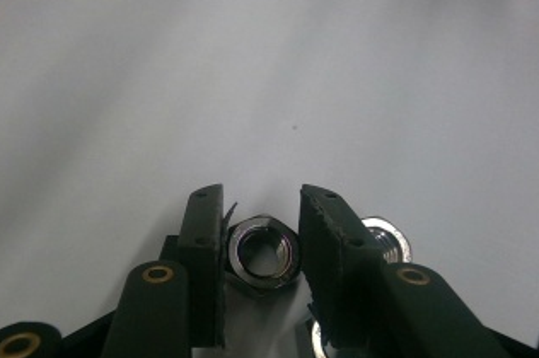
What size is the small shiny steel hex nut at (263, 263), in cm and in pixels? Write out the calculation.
Real span ~ 1.9 cm
Edges: (260, 215), (266, 291)
Span in the image = sqrt((266 - 260)**2 + (291 - 215)**2) = 76 px
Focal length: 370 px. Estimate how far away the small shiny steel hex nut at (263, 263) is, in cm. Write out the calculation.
Distance from the camera = focal length * real span / span in the image = 370 * 1.9 / 76 = 9.2 cm
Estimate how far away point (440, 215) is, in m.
0.131
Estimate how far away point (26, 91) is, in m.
0.128
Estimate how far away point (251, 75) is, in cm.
14.4
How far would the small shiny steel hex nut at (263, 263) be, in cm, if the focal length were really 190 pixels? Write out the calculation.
Distance from the camera = focal length * real span / span in the image = 190 * 1.9 / 76 = 4.8 cm
